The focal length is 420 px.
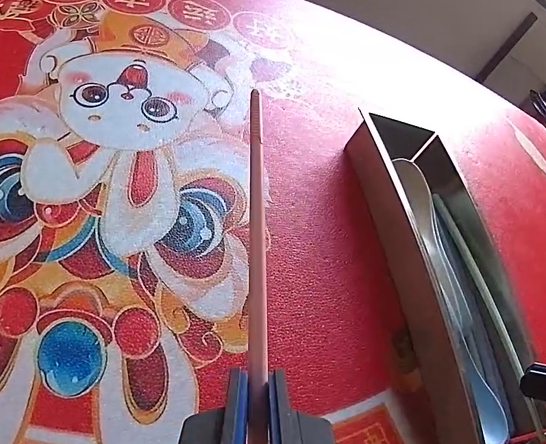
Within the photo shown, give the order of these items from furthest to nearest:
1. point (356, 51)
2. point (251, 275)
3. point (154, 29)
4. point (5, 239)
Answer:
1. point (356, 51)
2. point (154, 29)
3. point (5, 239)
4. point (251, 275)

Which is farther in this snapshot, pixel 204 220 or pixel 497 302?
pixel 497 302

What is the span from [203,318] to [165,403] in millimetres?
52

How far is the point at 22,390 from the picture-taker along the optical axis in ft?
0.527

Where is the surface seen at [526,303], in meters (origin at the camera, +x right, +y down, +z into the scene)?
(0.248, 0.072, 0.353)

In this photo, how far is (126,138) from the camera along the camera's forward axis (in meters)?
0.273

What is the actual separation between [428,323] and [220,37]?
1.057 feet

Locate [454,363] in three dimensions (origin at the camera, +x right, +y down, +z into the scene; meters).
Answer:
(0.108, 0.081, 0.223)

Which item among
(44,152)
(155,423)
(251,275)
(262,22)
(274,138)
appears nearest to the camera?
(251,275)

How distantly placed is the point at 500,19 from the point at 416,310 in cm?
142.2

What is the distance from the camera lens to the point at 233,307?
0.232 m

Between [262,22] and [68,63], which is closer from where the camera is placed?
[68,63]

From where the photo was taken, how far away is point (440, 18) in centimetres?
123.8

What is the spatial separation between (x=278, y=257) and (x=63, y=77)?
21.3cm

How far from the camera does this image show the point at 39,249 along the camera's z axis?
0.205 metres

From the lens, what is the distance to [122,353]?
0.631 feet

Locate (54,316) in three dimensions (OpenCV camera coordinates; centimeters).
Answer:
(-11.0, 4.5, 18.8)

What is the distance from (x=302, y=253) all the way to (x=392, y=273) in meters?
0.071

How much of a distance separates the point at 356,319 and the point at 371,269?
0.044 metres

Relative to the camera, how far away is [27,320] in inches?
7.13

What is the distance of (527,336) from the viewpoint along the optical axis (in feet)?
0.867

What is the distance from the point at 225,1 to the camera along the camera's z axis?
17.67 inches
